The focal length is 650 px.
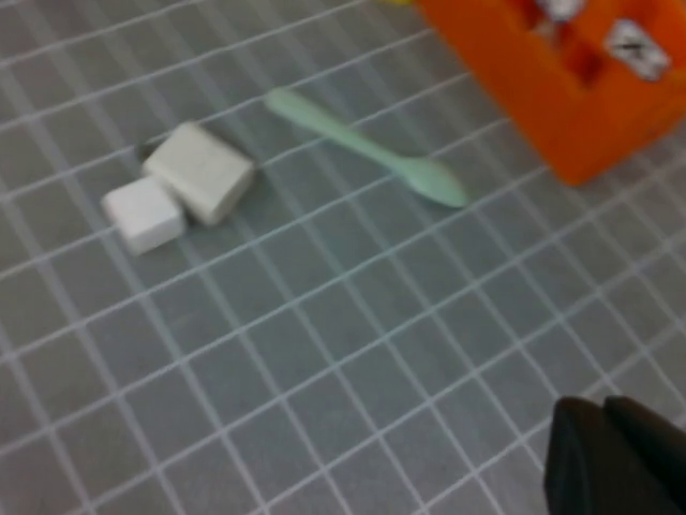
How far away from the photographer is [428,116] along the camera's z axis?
19.46 inches

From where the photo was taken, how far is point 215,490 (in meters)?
0.353

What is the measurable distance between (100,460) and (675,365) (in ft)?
1.189

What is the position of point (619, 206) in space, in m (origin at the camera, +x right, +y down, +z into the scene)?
(0.203, -0.048, 0.479)

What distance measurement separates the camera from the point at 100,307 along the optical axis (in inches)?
15.11

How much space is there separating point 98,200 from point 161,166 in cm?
4.8

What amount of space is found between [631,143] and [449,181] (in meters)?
0.126

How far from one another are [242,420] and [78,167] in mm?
198

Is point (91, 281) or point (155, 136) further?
point (155, 136)

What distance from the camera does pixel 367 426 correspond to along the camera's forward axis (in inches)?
14.91

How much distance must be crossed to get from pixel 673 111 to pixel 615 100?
0.175 ft

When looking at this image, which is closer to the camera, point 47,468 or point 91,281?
point 47,468

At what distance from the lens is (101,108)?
447mm

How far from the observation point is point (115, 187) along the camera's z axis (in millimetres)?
425

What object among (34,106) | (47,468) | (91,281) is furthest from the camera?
(34,106)

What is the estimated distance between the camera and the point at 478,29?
1.543ft

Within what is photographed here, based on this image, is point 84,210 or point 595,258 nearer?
point 84,210

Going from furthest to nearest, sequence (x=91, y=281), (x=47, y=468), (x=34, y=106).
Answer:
(x=34, y=106) > (x=91, y=281) > (x=47, y=468)

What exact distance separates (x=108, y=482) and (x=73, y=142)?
222 mm

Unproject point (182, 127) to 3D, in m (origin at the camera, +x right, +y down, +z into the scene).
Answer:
(-0.103, -0.094, 0.425)

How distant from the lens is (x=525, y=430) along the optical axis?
0.396 meters

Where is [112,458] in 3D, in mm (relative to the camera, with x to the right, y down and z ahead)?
(-122, 100, 350)

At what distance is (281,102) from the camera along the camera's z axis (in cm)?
47.9
